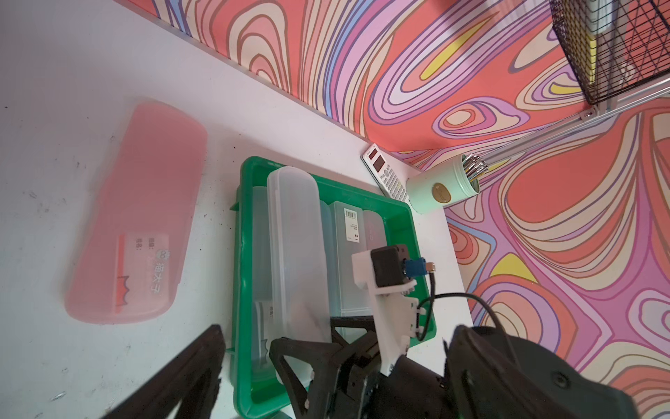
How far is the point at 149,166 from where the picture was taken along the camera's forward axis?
250 millimetres

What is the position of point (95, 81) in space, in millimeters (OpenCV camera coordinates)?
(-257, -124, 250)

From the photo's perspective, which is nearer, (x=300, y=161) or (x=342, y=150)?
(x=300, y=161)

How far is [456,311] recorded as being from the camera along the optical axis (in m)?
0.642

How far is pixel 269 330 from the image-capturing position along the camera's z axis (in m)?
0.255

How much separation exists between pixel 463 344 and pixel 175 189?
0.289 metres

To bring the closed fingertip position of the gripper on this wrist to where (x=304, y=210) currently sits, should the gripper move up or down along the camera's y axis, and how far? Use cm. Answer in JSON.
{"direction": "up", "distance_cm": 4.5}

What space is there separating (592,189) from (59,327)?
38.48 inches

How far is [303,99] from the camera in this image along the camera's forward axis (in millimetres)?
499

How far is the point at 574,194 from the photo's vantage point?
0.622 m

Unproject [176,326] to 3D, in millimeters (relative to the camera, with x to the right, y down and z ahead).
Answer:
(-159, 112, 232)

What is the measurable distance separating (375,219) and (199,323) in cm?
33.6

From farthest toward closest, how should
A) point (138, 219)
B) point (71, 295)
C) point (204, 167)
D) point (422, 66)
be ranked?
point (422, 66) > point (204, 167) > point (138, 219) > point (71, 295)

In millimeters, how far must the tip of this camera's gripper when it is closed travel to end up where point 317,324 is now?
174

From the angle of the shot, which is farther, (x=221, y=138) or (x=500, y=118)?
(x=500, y=118)

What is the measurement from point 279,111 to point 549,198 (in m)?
0.757

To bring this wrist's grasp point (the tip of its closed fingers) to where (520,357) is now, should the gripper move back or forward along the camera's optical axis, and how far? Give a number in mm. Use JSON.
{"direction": "forward", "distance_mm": 39}

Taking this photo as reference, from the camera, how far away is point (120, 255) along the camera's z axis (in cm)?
20.9

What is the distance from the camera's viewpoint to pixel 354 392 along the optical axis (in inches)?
6.82

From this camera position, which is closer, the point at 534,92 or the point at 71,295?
the point at 71,295

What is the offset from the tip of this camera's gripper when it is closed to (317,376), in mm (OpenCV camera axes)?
(-15, 73, 85)

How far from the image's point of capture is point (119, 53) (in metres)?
0.275

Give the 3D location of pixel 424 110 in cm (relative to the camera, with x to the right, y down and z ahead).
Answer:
(21.9, -21.8, 57.5)

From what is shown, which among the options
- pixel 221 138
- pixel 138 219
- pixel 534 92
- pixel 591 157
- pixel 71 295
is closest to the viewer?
pixel 71 295

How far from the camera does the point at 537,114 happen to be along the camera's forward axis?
630mm

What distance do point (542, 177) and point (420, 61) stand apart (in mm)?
521

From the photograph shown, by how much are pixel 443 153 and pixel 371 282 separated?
65.9cm
